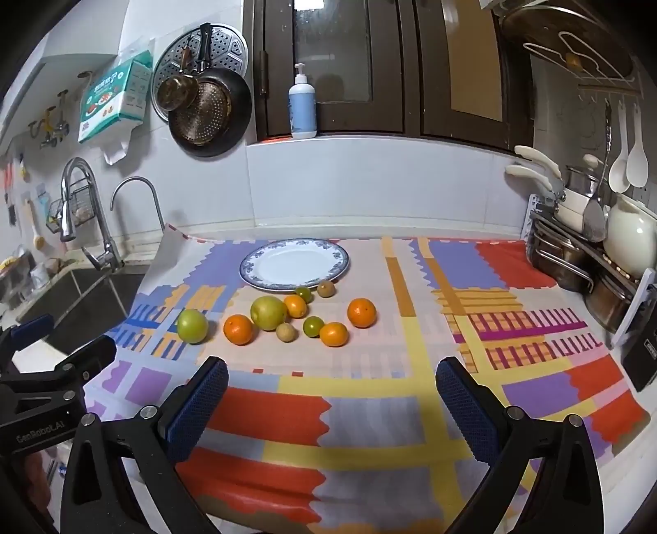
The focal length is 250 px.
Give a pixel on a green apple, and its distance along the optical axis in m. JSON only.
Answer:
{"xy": [192, 325], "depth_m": 0.306}

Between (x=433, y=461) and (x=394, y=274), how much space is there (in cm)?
34.3

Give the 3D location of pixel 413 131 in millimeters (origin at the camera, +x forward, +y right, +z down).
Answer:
(514, 197, -368)

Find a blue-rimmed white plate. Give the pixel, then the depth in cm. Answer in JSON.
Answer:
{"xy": [294, 264], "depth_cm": 51.3}

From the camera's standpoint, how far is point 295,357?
1.005 ft

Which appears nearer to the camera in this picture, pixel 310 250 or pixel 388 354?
pixel 388 354

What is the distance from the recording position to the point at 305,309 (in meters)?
0.366

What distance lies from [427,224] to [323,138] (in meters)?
0.316

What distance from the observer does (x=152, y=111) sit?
42.6cm

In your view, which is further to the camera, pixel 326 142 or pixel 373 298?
pixel 326 142

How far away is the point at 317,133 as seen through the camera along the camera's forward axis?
53.1cm

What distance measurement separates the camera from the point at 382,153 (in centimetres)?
49.5

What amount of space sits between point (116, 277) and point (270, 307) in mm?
625

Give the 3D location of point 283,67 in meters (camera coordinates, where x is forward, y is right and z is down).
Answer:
(0.440, -0.117, -0.521)

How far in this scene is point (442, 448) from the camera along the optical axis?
7.51 inches

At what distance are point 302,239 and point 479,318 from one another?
0.419m

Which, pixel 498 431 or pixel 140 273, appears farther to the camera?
pixel 140 273

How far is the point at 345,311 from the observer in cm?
38.4

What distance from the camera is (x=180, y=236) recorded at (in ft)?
1.850

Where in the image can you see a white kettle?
(628,242)
